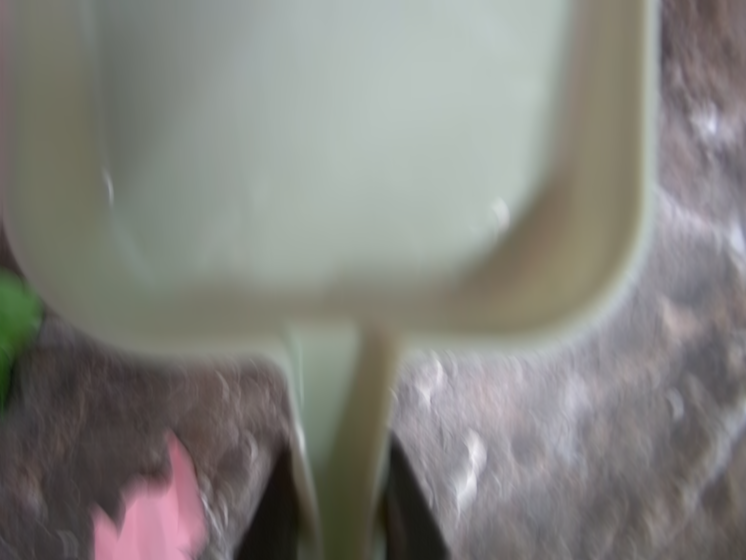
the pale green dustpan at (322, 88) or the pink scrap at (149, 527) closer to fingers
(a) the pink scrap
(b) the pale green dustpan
(b)
